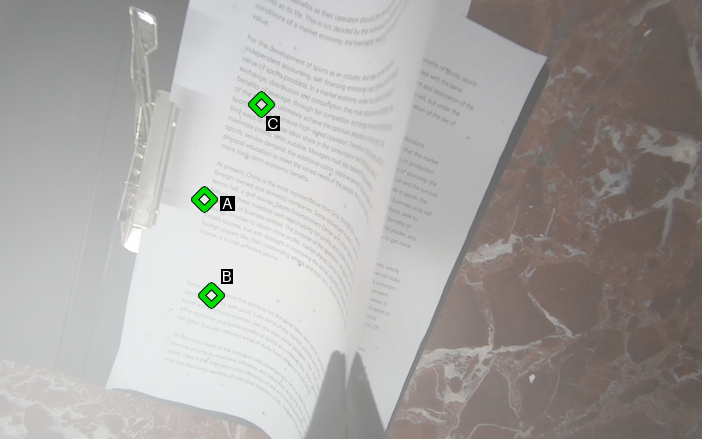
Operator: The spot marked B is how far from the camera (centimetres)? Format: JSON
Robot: {"answer_cm": 17.6}
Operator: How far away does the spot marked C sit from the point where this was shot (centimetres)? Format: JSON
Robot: {"answer_cm": 15.5}
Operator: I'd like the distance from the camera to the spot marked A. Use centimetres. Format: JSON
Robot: {"answer_cm": 16.4}
